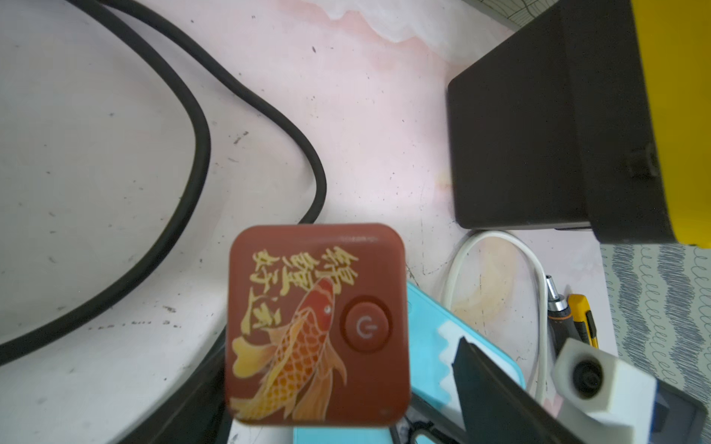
Input: In terms of distance to the camera, which is greater: the point at (x=222, y=330) or the point at (x=300, y=97)?
Output: point at (x=300, y=97)
Input: What is the distance between the camera and the point at (x=59, y=408)? I need it in cm.
Output: 9.8
Input: Range to the point at (x=597, y=112)? I need it in cm.
Output: 14.3
Input: Which of the two, the point at (x=514, y=127) or the point at (x=133, y=257), is further from the camera?
Output: point at (x=514, y=127)
Input: Distance, the point at (x=597, y=112) to the point at (x=514, y=127)? I need it in cm.
Output: 5.1
Input: Distance from camera to the point at (x=645, y=109): does it exceed 6 centimeters? True or false?
Output: True.
